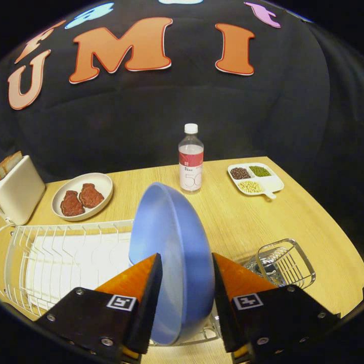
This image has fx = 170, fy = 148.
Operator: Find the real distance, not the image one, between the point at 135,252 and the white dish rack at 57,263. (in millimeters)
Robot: 199
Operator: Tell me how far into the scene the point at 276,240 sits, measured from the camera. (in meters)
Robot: 0.282
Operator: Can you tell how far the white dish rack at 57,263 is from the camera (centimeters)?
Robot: 22.3
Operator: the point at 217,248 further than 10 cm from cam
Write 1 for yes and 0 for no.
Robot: 1
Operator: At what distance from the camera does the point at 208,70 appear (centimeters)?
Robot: 42.8
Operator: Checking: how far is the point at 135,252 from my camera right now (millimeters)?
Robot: 217
